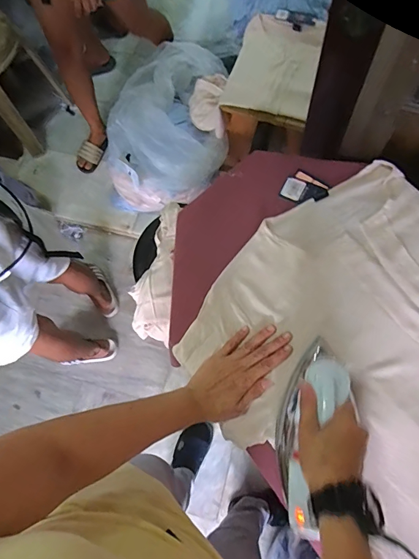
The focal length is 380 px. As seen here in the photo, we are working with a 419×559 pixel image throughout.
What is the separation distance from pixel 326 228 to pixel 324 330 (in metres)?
0.161

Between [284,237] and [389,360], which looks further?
[284,237]

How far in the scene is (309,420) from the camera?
17.00 inches

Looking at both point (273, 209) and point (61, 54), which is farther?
point (61, 54)

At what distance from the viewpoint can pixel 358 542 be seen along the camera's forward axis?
0.336 m

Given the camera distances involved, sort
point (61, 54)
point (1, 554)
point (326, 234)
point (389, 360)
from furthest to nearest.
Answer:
point (61, 54), point (326, 234), point (389, 360), point (1, 554)

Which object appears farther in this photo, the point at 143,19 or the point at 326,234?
the point at 143,19

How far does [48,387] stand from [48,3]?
128.2 cm

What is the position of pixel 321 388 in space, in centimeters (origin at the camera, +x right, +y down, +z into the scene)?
(13.3, 12.9, 45.0)

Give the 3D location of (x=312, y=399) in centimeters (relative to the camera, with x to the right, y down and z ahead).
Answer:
(12.0, 14.1, 44.6)

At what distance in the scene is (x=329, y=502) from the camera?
0.369 meters

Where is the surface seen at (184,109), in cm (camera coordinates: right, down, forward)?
(-9.0, -59.9, 133.9)

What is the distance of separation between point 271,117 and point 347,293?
2.217ft

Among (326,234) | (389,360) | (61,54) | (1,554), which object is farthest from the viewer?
(61,54)

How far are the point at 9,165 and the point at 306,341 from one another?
1.539 metres

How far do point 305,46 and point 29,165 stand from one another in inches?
48.36

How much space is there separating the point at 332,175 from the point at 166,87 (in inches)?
34.50

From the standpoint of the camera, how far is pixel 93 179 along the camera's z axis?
162.0 cm

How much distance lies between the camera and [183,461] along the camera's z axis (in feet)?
4.172

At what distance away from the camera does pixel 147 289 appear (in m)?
0.940

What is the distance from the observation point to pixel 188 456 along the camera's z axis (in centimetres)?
128.0

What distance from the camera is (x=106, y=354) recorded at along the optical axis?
54.96 inches

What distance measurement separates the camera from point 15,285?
730 mm
